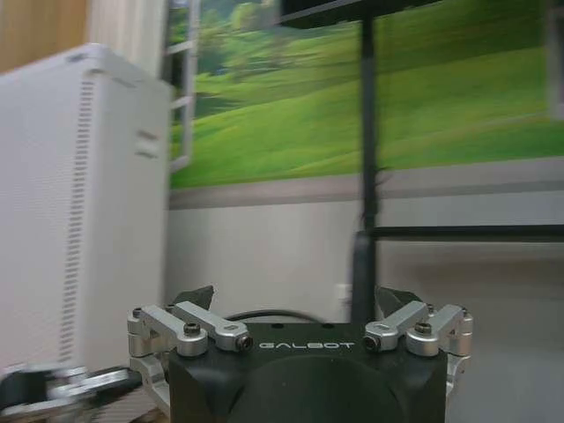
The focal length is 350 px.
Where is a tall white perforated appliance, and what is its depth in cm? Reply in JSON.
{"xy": [85, 115], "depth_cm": 86.2}
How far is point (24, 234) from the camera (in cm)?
92.2
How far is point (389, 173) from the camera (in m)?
1.015
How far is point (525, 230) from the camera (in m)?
0.601
